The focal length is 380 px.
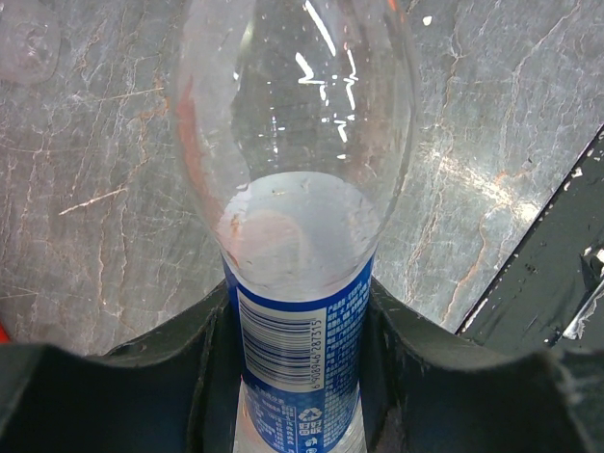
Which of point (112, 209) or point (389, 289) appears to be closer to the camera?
point (389, 289)

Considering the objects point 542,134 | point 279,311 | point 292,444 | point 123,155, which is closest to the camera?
point 279,311

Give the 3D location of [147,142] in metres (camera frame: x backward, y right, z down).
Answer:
(-0.317, -0.129, -0.071)

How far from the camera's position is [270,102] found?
30.0cm

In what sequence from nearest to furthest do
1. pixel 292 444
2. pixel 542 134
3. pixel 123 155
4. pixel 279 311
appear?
pixel 279 311 → pixel 292 444 → pixel 542 134 → pixel 123 155

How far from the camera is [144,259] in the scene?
1.059 feet

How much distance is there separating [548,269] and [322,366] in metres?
0.253

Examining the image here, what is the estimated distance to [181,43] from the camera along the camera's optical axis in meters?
0.307

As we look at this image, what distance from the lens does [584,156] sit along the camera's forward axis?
27.3 centimetres

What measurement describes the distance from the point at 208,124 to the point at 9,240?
0.212m

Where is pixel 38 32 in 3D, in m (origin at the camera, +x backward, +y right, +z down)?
(-0.324, -0.226, -0.166)

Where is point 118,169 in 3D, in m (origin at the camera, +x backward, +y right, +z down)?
(-0.321, -0.156, -0.049)

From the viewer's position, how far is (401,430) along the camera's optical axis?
0.078 meters

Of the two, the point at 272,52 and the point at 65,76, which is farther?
the point at 65,76

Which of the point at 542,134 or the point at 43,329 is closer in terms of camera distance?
the point at 542,134

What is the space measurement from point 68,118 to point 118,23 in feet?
0.295

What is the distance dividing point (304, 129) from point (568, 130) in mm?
196

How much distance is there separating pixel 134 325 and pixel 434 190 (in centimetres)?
27.5

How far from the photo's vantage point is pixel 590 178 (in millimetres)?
273

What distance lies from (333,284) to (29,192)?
35.3 centimetres

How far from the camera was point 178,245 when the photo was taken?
31.8cm

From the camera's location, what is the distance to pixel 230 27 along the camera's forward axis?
11.82 inches

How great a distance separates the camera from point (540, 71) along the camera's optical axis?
274 mm
